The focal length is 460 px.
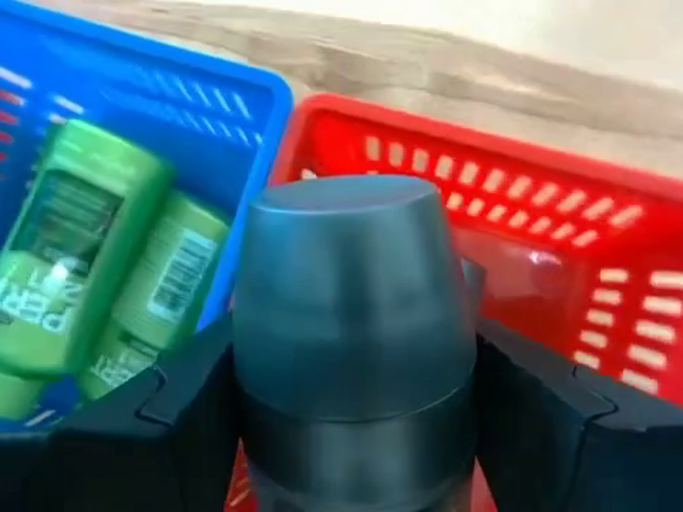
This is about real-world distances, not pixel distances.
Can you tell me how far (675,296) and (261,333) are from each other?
0.113 m

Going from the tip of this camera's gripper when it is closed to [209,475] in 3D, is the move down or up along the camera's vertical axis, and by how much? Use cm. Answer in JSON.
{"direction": "down", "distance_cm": 1.8}

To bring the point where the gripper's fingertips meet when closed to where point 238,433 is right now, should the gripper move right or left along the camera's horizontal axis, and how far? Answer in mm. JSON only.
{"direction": "left", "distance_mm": 24}

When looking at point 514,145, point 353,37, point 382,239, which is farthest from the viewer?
point 353,37

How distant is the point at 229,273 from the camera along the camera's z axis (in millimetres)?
124

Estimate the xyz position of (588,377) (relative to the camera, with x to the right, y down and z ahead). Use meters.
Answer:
(0.037, 0.018, 0.072)

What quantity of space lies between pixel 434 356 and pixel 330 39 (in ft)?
0.496

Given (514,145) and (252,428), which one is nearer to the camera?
(252,428)

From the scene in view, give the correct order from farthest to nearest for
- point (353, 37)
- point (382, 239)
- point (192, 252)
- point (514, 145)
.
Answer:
point (353, 37) > point (192, 252) > point (514, 145) > point (382, 239)

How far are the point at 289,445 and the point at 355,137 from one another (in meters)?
0.086

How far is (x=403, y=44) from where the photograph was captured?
0.585ft

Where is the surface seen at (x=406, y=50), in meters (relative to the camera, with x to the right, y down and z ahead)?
(0.024, -0.079, 0.178)

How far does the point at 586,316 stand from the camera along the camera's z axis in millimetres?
159

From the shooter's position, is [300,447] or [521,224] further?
[521,224]

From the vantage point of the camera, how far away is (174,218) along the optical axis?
154mm

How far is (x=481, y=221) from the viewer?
16.2cm

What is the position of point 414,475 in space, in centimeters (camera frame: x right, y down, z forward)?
(1.1, 3.3, 7.1)

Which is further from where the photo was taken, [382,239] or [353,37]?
[353,37]

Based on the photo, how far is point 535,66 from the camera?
17.2 cm

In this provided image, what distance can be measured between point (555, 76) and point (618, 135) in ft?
0.100

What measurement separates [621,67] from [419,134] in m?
0.098

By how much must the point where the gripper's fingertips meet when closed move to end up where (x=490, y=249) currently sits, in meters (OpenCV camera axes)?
(0.048, -0.020, 0.058)

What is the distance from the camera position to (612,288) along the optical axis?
5.91 inches

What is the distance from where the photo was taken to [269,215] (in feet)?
0.230

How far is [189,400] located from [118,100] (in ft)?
0.470

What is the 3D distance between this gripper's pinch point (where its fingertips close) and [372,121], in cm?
5.4

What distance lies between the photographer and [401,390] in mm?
68
